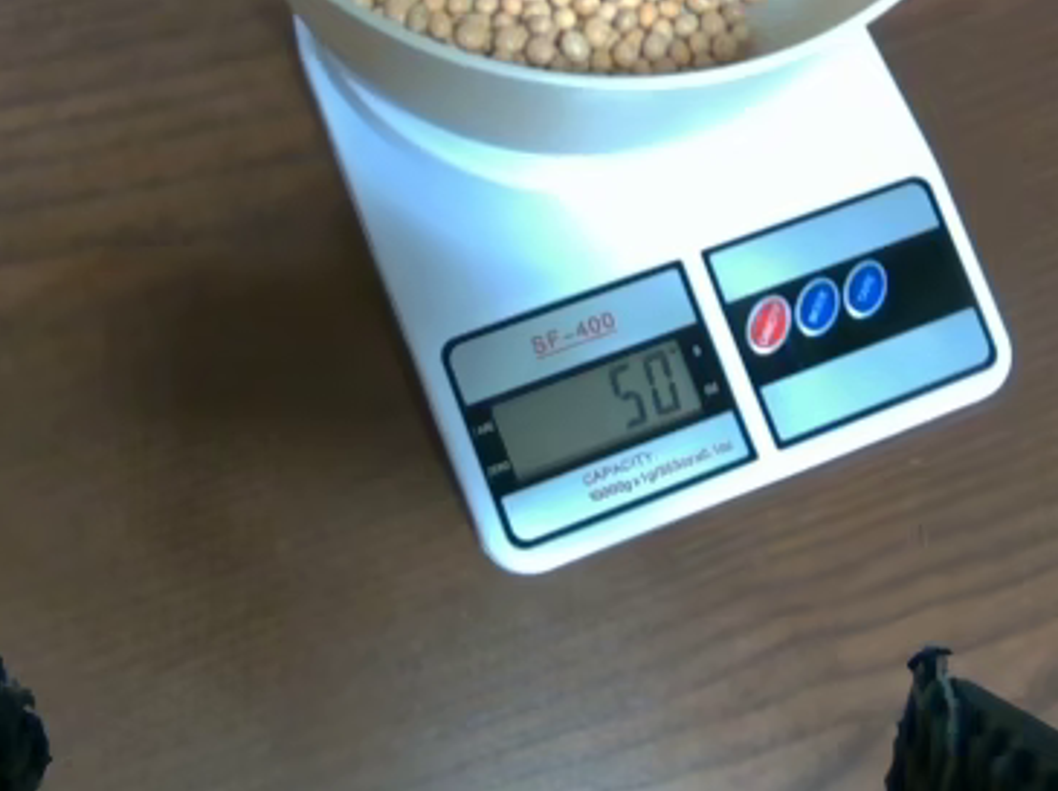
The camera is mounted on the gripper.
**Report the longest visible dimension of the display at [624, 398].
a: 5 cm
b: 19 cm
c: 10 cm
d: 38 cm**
a: 5 cm

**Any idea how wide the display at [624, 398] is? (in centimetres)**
2 cm.

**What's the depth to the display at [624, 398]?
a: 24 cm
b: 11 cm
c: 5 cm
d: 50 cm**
a: 24 cm

